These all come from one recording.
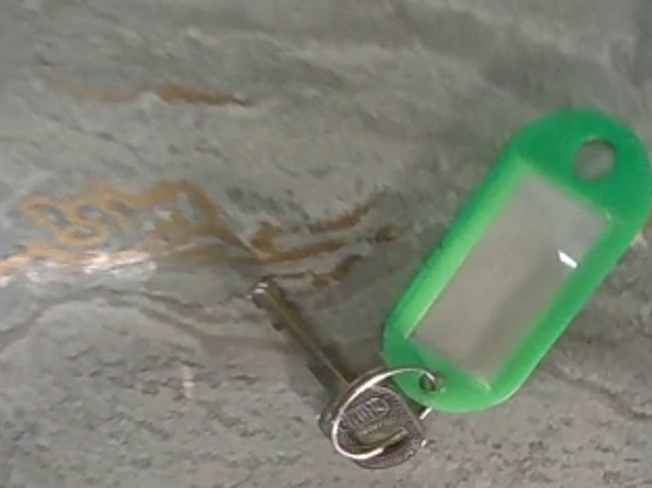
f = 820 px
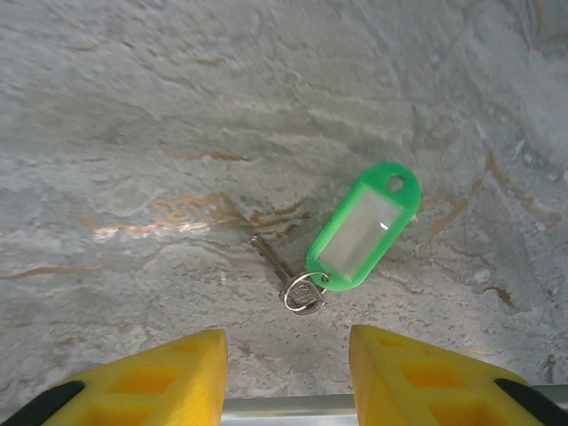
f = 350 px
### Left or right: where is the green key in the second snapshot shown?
right

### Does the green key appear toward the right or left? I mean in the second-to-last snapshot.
right

